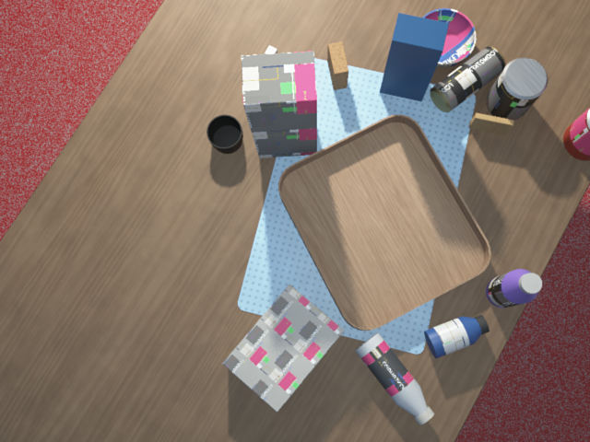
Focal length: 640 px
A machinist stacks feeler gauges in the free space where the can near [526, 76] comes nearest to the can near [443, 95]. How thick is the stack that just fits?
0.8 cm
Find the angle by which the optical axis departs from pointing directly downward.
11 deg
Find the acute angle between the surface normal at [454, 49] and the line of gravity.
1 deg
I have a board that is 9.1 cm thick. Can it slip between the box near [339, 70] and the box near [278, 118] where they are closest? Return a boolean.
false
